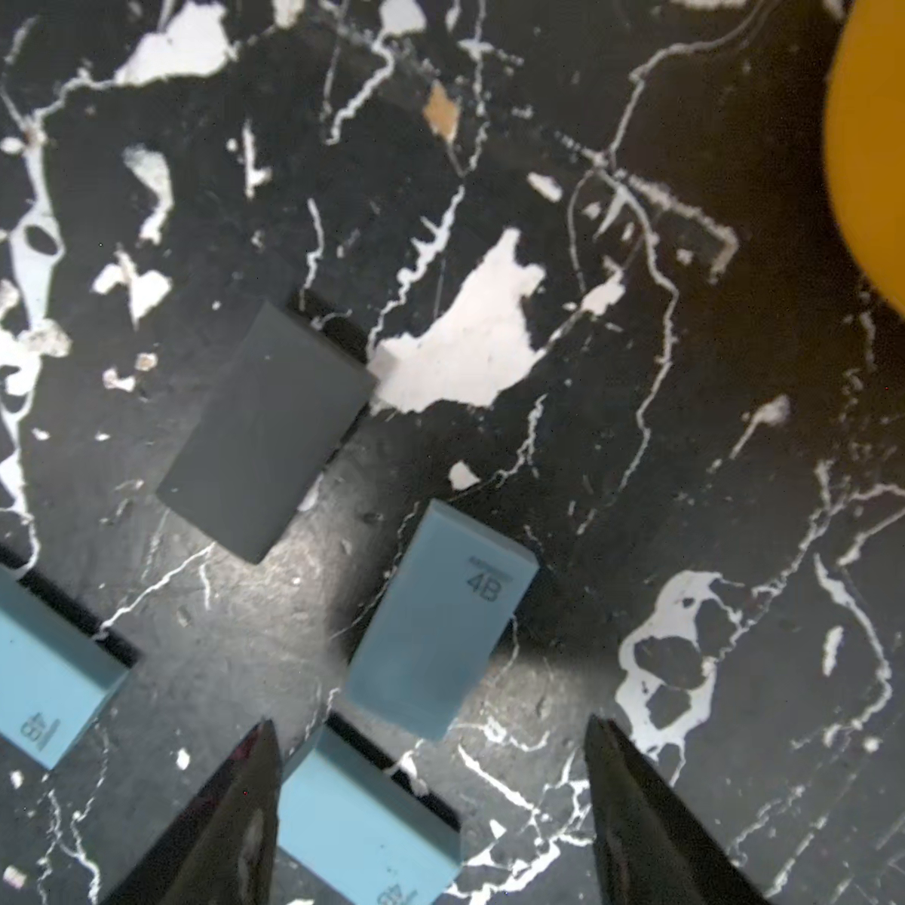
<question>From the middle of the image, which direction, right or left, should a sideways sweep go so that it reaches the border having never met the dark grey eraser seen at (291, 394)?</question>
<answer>Right.</answer>
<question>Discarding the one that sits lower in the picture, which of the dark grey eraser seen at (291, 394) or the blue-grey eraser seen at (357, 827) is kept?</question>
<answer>The dark grey eraser.</answer>
